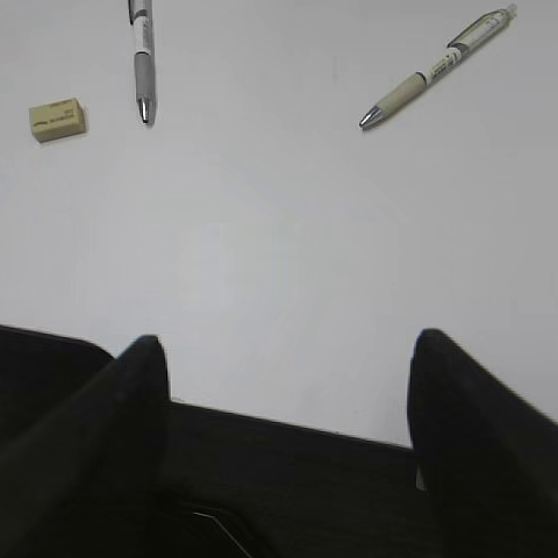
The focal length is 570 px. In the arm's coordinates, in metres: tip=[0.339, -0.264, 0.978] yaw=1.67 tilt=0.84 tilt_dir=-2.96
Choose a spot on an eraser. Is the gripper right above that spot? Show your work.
Eraser: pixel (57, 119)
Spot straight below the gripper: (329, 488)
Error right in the picture ≈ -0.165 m
Error up in the picture ≈ 0.210 m
Picture right, in the arm's axes = (cos(yaw), sin(yaw)) = (cos(1.67), sin(1.67)) = (-0.099, 0.995)
Picture up, in the arm's axes = (-sin(yaw), cos(yaw)) = (-0.995, -0.099)
Move = error right × picture right + error up × picture up = -0.165 × (-0.099, 0.995) + 0.210 × (-0.995, -0.099) = (-0.193, -0.185) m
New position = tip + move = (0.339, -0.264) + (-0.193, -0.185) = (0.146, -0.449) m
Length of the move = √((-0.193)² + (-0.185)²) = 0.267 m
Lined up (within 0.02 m)? 0.267 ≥ 0.02, so no
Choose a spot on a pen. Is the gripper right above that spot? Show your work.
Pen: pixel (441, 64)
Spot straight below the gripper: (329, 488)
Error right in the picture ≈ 0.090 m
Error up in the picture ≈ 0.245 m
Picture right, in the arm's axes = (cos(yaw), sin(yaw)) = (cos(1.67), sin(1.67)) = (-0.099, 0.995)
Picture up, in the arm's axes = (-sin(yaw), cos(yaw)) = (-0.995, -0.099)
Move = error right × picture right + error up × picture up = 0.090 × (-0.099, 0.995) + 0.245 × (-0.995, -0.099) = (-0.253, 0.065) m
New position = tip + move = (0.339, -0.264) + (-0.253, 0.065) = (0.086, -0.199) m
Length of the move = √((-0.253)² + 0.065²) = 0.261 m
Lined up (within 0.02 m)? 0.261 ≥ 0.02, so no
